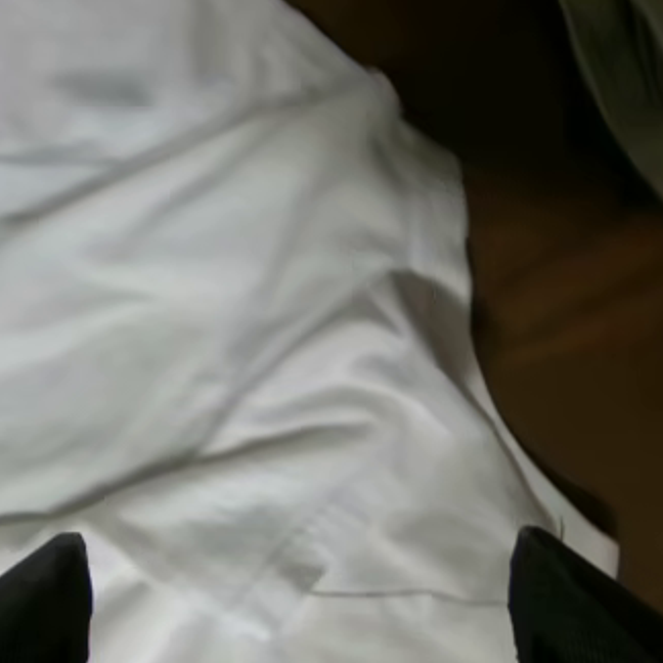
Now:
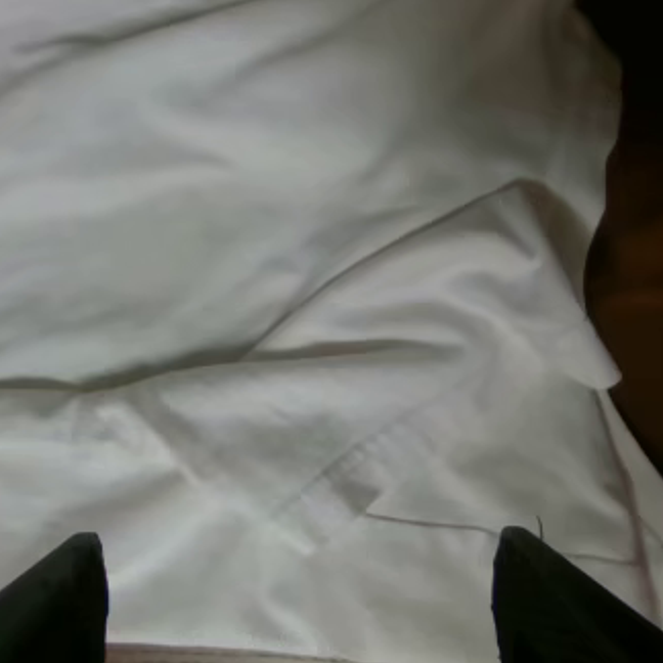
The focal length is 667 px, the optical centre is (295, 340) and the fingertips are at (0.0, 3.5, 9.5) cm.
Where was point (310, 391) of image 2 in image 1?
[245, 486]
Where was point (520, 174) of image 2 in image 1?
[388, 265]
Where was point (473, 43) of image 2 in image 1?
[329, 166]
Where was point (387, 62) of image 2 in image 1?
[264, 193]
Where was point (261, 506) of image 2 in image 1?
[216, 600]
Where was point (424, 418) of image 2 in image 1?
[352, 494]
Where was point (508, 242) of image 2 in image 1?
[382, 326]
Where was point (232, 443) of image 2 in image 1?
[184, 544]
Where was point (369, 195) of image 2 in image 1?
[269, 304]
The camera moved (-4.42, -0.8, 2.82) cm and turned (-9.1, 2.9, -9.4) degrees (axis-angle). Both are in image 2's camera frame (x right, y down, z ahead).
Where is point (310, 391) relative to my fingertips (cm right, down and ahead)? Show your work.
Match in image 1: (245, 486)
Lens distortion: small
With the camera's turn undone = (245, 486) rotated by (9.1, -2.9, 9.4) degrees = (198, 366)
Parallax in x = 198 - 310 = -112 px
Pixels from centre = 198 - 295 = -97 px
Depth = (focal length * move right - pixels from centre * move ahead) / parallax = (667 * (-4.42) - (-97) * 2.82) / (-112) = (-2948.14 - (-273.54)) / (-112) = -2674.6 / (-112) = 23.9 cm
Right of the camera = (x - centre x) * depth / focal length = (310 - 295) * 23.9 / 667 = 0.5 cm
Down from the camera = (y - centre y) * depth / focal length = (391 - 340) * 23.9 / 667 = 1.8 cm
From the fingertips = (right, down, depth) - fingertips = (0.5, 1.8, 23.9) - (0.0, 3.5, 9.5) = (0.5, -1.7, 14.4) cm
Between the fingers? no
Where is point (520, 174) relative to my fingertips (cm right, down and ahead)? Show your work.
Match in image 1: (388, 265)
Lens distortion: small
With the camera's turn undone = (388, 265) rotated by (9.1, -2.9, 9.4) degrees = (376, 170)
Parallax in x = 376 - 520 = -144 px
Pixels from centre = 376 - 295 = 81 px
Depth = (focal length * move right - pixels from centre * move ahead) / parallax = (667 * (-4.42) - 81 * 2.82) / (-144) = (-2948.14 - 228.42) / (-144) = -3176.56 / (-144) = 22.1 cm
Right of the camera = (x - centre x) * depth / focal length = (520 - 295) * 22.1 / 667 = 7.5 cm
Down from the camera = (y - centre y) * depth / focal length = (174 - 340) * 22.1 / 667 = -5.5 cm
From the fingertips = (right, down, depth) - fingertips = (7.5, -5.5, 22.1) - (0.0, 3.5, 9.5) = (7.5, -9.0, 12.6) cm
Between the fingers? no
